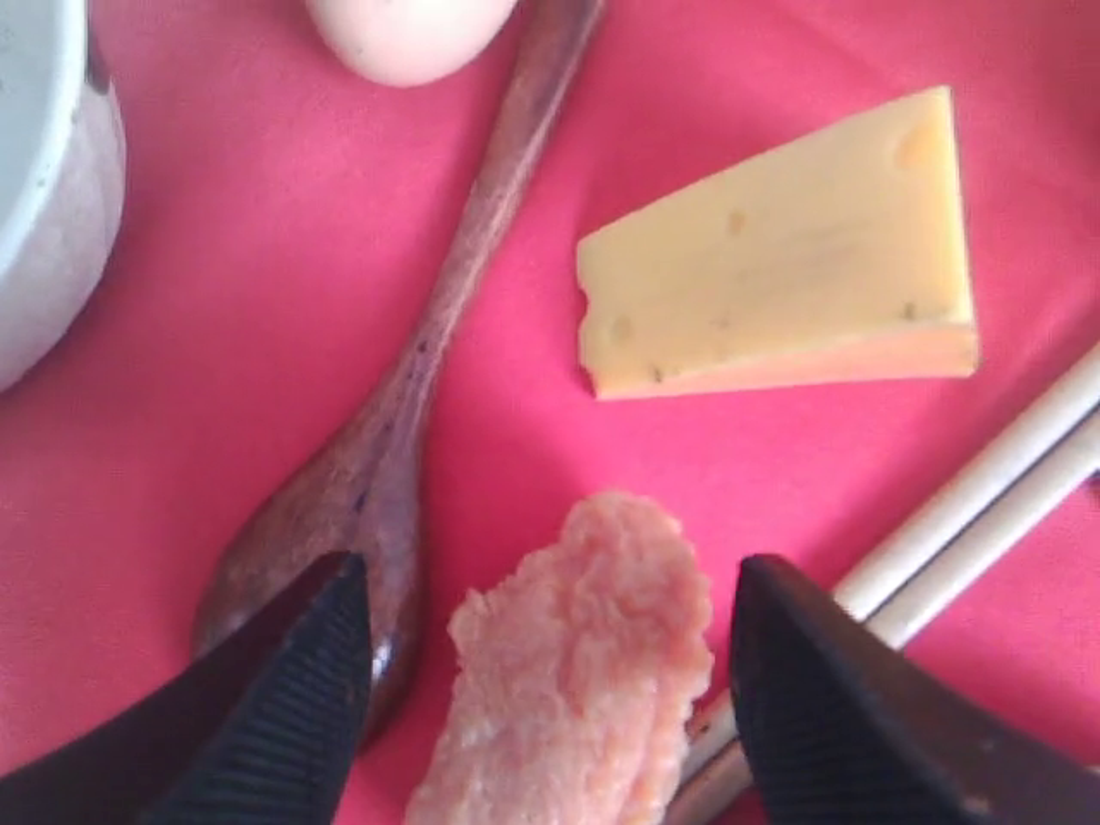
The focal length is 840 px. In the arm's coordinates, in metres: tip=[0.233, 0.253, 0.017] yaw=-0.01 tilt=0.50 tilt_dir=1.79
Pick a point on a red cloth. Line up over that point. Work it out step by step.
Red cloth: at (299, 188)
Going straight down, the gripper lands at: (563, 607)
Offset right in the image ~ -0.058 m
Offset up in the image ~ 0.078 m
Image right, in the arm's axes = (cos(yaw), sin(yaw)) = (cos(-0.01), sin(-0.01)) = (1.000, -0.010)
Image up, in the arm's axes = (-sin(yaw), cos(yaw)) = (0.010, 1.000)
Move = offset right * image right + offset up * image up = -0.058 * (1.000, -0.010) + 0.078 * (0.010, 1.000) = (-0.057, 0.079) m
Target = tip + move = (0.233, 0.253) + (-0.057, 0.079) = (0.176, 0.332) m
Length of the move = sqrt((-0.057)**2 + 0.079**2) = 0.097 m
Lined up before moving (within 0.02 m)? 0.097 >= 0.02, so no
